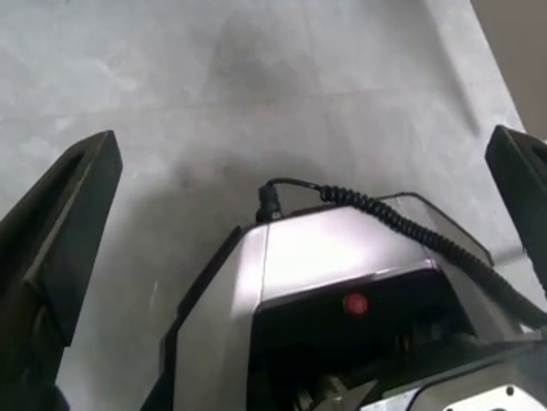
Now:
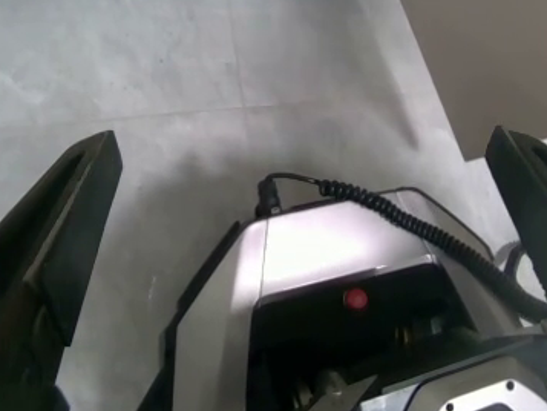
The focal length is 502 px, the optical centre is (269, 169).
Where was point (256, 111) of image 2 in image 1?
[331, 99]
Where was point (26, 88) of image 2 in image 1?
[121, 75]
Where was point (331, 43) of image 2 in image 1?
[397, 35]
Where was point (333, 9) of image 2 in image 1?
[397, 3]
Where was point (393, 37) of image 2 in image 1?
[453, 30]
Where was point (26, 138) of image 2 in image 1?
[122, 123]
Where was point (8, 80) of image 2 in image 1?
[104, 68]
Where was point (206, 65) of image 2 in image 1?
[283, 55]
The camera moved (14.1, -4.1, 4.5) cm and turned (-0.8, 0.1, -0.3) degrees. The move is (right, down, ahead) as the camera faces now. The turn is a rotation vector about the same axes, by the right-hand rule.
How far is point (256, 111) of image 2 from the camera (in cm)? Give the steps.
Match in image 1: (331, 99)
Lens distortion: small
With the camera's turn undone = (331, 99) rotated by (0.8, -0.1, 0.3) degrees = (331, 92)
Parallax in x = 331 - 256 = 75 px
Pixels from centre = 331 - 269 = 62 px
Depth = (focal length * move right - pixels from centre * move ahead) / parallax = (502 * 14.1 - 62 * 4.5) / 75 = (7078.2 - 279) / 75 = 6799.2 / 75 = 90.7 cm
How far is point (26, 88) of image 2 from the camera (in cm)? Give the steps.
Match in image 1: (121, 75)
Lens distortion: small
With the camera's turn undone = (121, 75) rotated by (0.8, -0.1, 0.3) degrees = (120, 67)
Parallax in x = 120 - 26 = 94 px
Pixels from centre = 120 - 269 = -149 px
Depth = (focal length * move right - pixels from centre * move ahead) / parallax = (502 * 14.1 - (-149) * 4.5) / 94 = (7078.2 - (-670.5)) / 94 = 7748.7 / 94 = 82.4 cm
